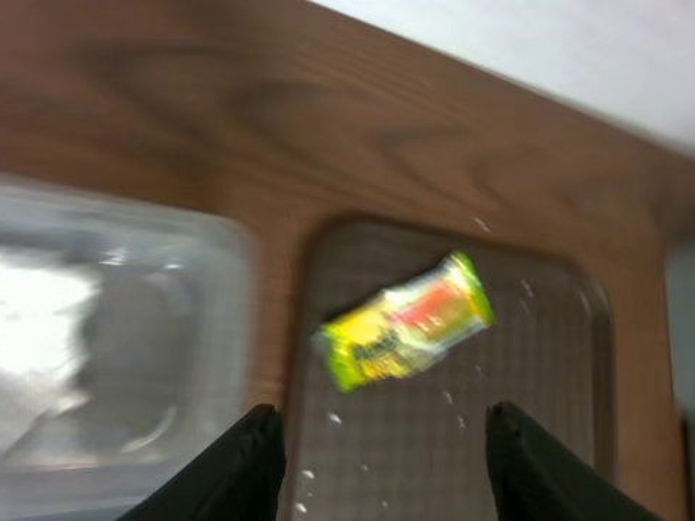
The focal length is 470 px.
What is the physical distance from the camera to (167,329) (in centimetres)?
28.9

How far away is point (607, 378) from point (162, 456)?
1.253 feet

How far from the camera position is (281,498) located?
298mm

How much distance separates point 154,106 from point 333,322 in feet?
0.610

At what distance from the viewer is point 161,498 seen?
6.3 cm

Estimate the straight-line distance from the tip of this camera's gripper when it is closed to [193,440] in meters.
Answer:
0.224

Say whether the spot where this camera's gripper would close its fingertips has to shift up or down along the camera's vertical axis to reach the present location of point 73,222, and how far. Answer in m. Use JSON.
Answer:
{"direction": "up", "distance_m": 0.056}

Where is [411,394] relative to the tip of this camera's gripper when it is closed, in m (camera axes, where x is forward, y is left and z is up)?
(0.250, -0.042, -0.065)

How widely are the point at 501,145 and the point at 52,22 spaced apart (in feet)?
1.150

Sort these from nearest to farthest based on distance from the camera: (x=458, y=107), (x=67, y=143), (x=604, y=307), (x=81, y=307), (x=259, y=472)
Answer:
1. (x=259, y=472)
2. (x=81, y=307)
3. (x=67, y=143)
4. (x=458, y=107)
5. (x=604, y=307)

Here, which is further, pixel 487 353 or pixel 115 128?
pixel 487 353

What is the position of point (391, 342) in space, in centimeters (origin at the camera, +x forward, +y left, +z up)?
(33.9, -3.2, -5.9)

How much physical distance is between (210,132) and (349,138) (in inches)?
4.06

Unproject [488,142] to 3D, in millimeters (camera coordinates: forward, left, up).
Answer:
(421, -129, 108)

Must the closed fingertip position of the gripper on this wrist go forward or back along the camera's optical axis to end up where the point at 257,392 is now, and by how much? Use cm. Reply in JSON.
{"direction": "forward", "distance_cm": 20.9}

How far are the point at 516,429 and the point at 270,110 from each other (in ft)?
1.030

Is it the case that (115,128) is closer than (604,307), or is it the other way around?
(115,128)

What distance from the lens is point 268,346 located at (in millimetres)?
313

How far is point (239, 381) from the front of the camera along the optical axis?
30.0cm

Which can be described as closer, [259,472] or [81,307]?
[259,472]

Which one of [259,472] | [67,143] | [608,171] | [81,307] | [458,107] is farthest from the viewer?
[608,171]

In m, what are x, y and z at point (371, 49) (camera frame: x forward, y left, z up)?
(0.389, -0.020, 0.175)

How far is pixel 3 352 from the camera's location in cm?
24.6

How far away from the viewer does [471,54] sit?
1.363 ft

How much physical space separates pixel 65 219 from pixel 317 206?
156mm

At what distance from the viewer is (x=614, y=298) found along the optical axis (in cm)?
45.1

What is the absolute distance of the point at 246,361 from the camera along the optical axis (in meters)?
0.304
